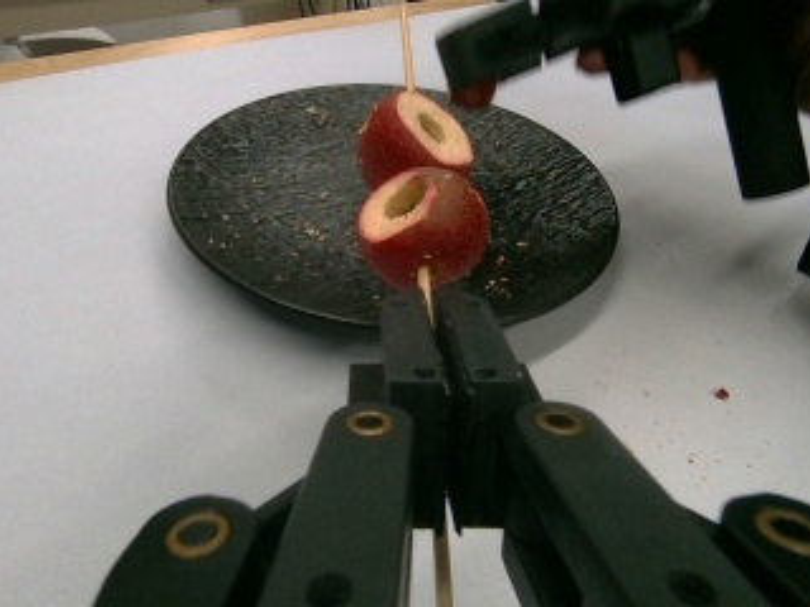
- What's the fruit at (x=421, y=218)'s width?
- Approximately 3.7cm.
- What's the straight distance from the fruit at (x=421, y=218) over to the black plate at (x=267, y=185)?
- Looks like 14.1cm.
